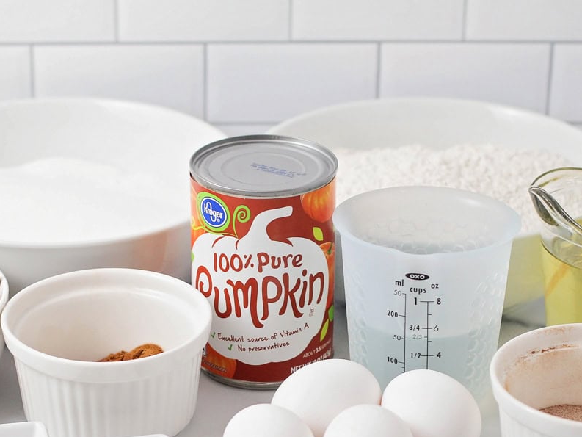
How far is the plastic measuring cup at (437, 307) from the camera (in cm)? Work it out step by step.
Opposite edges: (479, 194), (479, 401)
Physical span ~ 10.6 cm
Apparent span = 401 - 194 = 207 px
Focal length ~ 1940 px
Distance from the camera = focal length * physical span / apparent span = 1940 * 10.6 / 207 = 99.3 cm
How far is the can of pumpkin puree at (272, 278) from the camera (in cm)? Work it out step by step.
Opposite edges: (263, 134), (263, 389)
Physical span ~ 13.2 cm
Apparent span = 389 - 134 = 255 px
Distance from the camera = focal length * physical span / apparent span = 1940 * 13.2 / 255 = 100.4 cm
